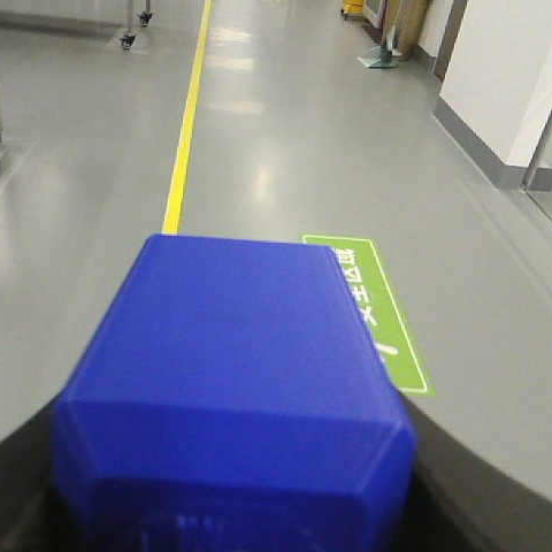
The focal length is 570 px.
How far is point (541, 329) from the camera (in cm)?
179.0
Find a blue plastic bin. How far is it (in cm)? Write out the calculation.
Position in the image: (229, 419)
Endpoints: (61, 393), (397, 393)
Size in pixels = 397 − 61 = 336 px
Physical size ≈ 4.7 cm
Depth = focal length × physical size / size in pixels = 570 × 4.7 / 336 = 8.0 cm
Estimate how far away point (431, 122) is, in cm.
330.1
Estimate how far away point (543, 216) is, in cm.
244.4
